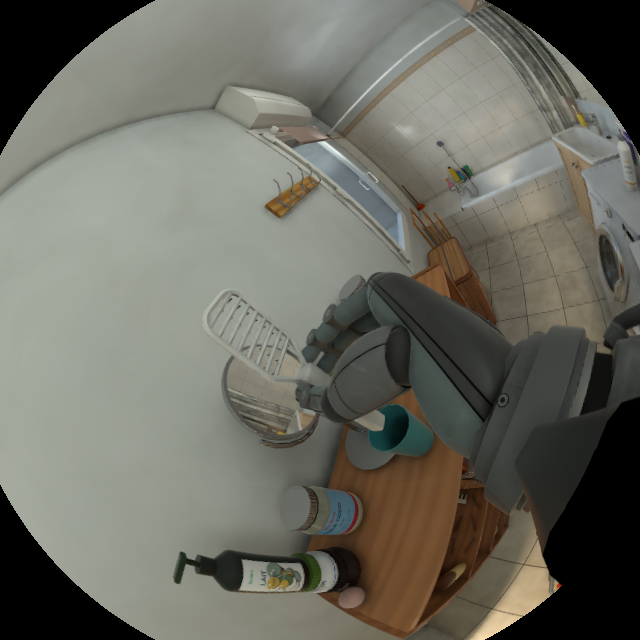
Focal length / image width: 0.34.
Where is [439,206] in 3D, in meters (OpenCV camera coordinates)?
(1.472, -1.398, 2.136)

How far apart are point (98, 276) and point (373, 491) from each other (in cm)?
67.5

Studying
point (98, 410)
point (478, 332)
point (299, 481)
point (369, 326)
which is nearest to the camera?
point (478, 332)

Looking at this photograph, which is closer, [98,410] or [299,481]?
[98,410]

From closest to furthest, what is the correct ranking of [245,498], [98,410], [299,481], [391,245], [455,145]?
[98,410], [245,498], [299,481], [391,245], [455,145]

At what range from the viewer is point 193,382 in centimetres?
34.1

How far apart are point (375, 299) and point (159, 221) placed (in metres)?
0.557

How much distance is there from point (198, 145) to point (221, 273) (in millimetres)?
635

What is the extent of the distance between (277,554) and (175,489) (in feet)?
0.855

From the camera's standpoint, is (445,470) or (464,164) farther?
(464,164)

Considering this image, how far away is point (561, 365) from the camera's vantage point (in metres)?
0.027

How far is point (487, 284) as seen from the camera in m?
1.603

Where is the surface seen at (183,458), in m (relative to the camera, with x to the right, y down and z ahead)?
(-0.237, 0.240, 0.270)

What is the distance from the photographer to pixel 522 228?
1.422 metres

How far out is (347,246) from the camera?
0.860 m

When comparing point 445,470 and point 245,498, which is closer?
point 445,470

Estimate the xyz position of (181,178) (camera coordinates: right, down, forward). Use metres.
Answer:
(-0.425, -0.434, 0.470)

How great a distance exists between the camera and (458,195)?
6.211 feet

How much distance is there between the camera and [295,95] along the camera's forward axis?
122.2cm

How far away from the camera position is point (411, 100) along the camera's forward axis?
1368mm

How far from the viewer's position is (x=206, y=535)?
21.3 cm

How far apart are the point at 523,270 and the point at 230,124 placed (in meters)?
2.419

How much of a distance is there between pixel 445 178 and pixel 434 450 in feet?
9.582
